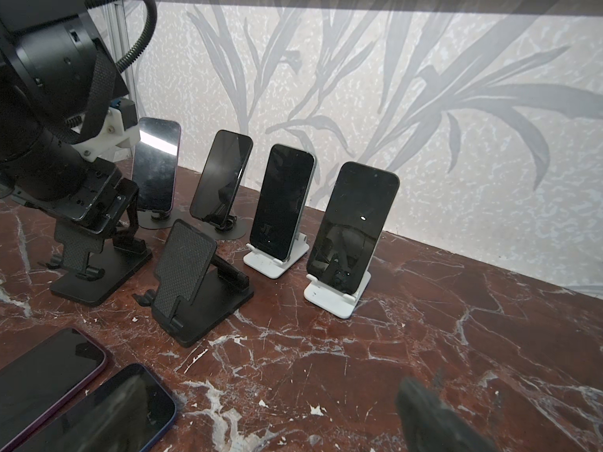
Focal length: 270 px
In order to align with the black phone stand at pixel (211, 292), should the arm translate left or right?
left
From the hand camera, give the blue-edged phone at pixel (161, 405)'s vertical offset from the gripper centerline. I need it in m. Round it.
down: 0.14m
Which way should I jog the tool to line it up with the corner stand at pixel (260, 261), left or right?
left
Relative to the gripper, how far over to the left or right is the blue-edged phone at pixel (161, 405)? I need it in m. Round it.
left: 0.09m
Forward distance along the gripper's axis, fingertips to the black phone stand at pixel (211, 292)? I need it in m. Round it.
0.22m
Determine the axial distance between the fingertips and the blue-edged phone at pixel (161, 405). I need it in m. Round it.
0.08m
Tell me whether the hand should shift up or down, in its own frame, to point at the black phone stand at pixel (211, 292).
down
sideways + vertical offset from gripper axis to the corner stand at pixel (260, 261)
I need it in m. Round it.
left: 0.02m, down: 0.13m
